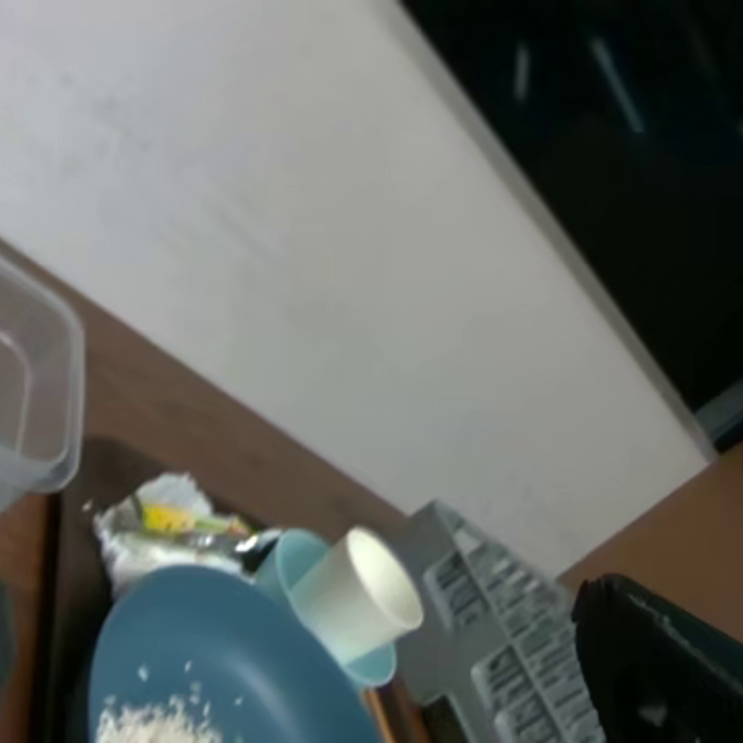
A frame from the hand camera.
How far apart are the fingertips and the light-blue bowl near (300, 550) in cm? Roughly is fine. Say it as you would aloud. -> Forty centimetres
